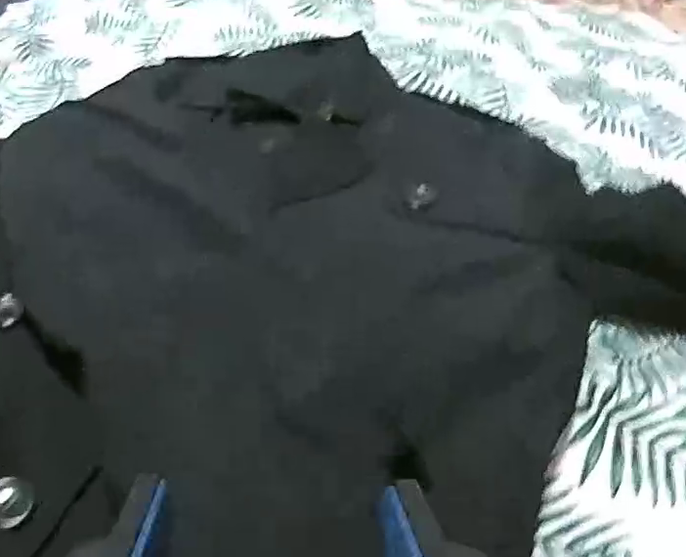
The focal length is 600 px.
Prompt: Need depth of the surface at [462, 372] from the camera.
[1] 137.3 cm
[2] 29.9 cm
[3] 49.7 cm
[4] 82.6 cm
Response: 2

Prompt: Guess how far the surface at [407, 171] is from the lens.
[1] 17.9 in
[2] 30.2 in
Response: 1

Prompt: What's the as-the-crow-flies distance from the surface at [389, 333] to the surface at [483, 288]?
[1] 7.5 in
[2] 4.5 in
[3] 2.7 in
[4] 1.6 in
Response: 3

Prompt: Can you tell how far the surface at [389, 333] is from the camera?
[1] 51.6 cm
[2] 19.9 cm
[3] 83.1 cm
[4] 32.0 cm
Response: 4

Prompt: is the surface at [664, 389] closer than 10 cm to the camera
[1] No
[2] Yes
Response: 1

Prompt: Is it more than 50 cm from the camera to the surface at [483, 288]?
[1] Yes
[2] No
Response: 2

